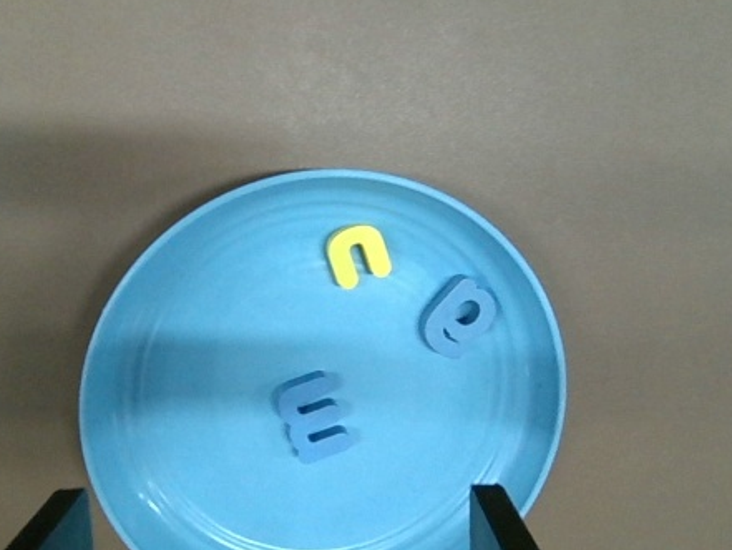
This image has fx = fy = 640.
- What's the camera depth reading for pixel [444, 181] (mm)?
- Approx. 275 mm.
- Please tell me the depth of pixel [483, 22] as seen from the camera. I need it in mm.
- Approx. 263 mm.
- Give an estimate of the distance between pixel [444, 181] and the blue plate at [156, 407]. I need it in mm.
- Approx. 153 mm.
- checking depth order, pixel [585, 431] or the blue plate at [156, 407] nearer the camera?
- The blue plate at [156, 407].
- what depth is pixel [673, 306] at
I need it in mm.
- Approx. 308 mm.
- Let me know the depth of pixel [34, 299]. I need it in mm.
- Approx. 251 mm.
